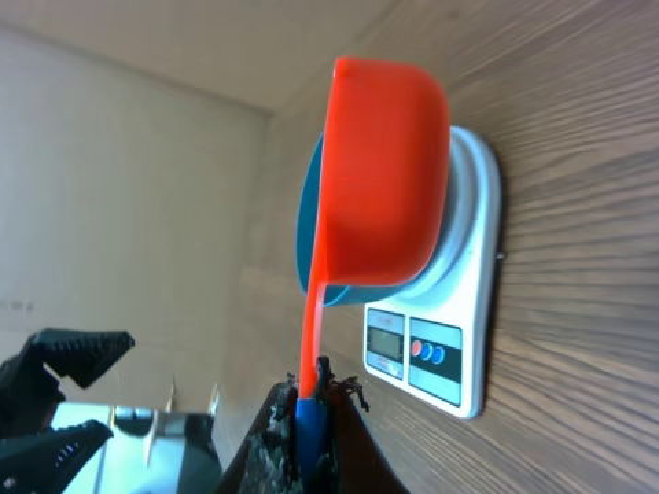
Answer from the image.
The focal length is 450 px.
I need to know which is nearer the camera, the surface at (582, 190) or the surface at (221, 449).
That's the surface at (582, 190).
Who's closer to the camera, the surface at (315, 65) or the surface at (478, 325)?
Going with the surface at (478, 325).
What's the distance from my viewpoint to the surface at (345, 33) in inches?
The depth is 26.0 inches.
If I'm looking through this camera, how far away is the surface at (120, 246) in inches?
It's roughly 37.5 inches from the lens.
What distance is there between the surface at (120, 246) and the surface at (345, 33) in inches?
About 25.3 inches, straight-line.
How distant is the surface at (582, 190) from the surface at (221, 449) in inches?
It's about 35.7 inches.
